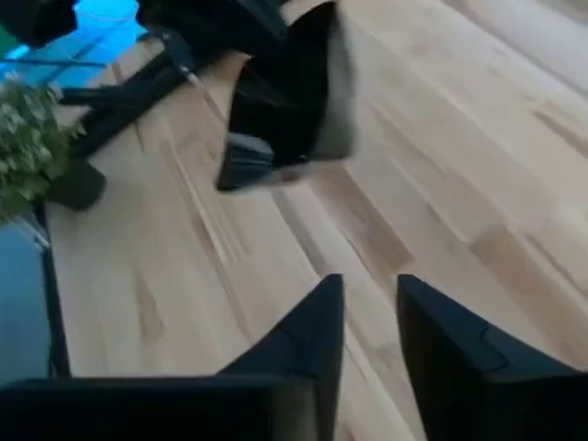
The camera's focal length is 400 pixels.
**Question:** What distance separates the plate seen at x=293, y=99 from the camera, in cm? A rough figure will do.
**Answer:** 21 cm.

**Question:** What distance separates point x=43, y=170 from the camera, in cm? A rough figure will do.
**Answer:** 48 cm.

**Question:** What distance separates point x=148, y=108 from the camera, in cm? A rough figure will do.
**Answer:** 64 cm.

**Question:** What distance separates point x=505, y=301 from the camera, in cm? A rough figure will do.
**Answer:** 32 cm.

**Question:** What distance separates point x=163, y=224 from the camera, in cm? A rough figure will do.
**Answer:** 53 cm.

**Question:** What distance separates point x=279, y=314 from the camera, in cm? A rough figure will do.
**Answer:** 41 cm.

